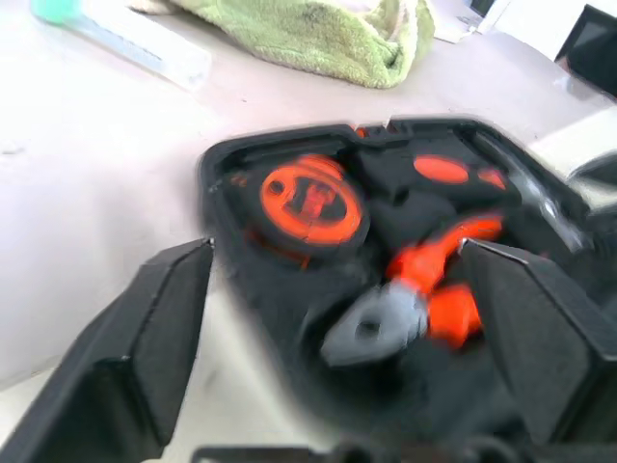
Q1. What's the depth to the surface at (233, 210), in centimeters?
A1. about 15.6 cm

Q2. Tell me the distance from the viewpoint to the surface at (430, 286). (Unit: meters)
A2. about 0.154 m

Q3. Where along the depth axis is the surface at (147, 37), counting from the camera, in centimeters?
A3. about 23.4 cm

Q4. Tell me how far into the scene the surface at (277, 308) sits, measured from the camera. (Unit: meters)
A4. about 0.130 m

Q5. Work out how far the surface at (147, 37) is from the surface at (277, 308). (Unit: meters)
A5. about 0.201 m

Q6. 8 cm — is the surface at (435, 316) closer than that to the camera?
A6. no

